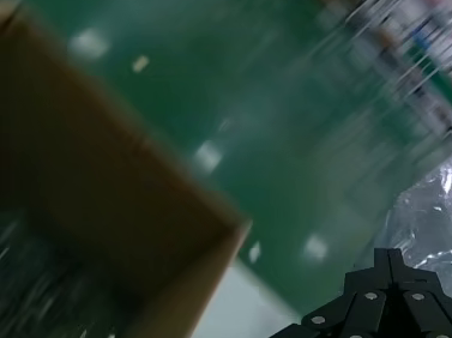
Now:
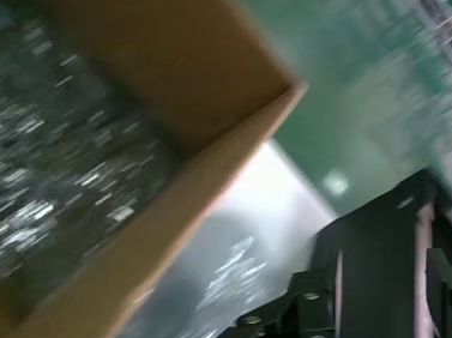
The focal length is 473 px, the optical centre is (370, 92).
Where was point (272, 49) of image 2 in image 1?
[212, 195]
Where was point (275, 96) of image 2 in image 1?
[218, 241]
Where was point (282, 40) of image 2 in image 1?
[244, 115]
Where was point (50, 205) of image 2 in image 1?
out of view
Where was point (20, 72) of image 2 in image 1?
out of view
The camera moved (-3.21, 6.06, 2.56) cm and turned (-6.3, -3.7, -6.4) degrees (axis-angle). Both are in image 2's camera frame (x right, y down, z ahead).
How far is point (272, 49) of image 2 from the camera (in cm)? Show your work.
Match in image 1: (212, 195)
Lens distortion: small
Without the rotation = (212, 195) rotated by (6.3, 3.7, 6.4) degrees = (240, 124)
Disparity in y = 124 - 49 = 75 px
Pixels from centre = 124 - 92 = 32 px
Depth = (focal length * move down - pixels from centre * move ahead) / disparity = (473 * 6.06 - 32 * 2.56) / 75 = (2866.38 - 81.92) / 75 = 2784.46 / 75 = 37.1 cm
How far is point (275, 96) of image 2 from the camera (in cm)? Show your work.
Match in image 1: (218, 241)
Lens distortion: small
Without the rotation = (218, 241) rotated by (6.3, 3.7, 6.4) degrees = (242, 168)
Disparity in y = 168 - 96 = 72 px
Pixels from centre = 168 - 92 = 76 px
Depth = (focal length * move down - pixels from centre * move ahead) / disparity = (473 * 6.06 - 76 * 2.56) / 72 = (2866.38 - 194.56) / 72 = 2671.82 / 72 = 37.1 cm
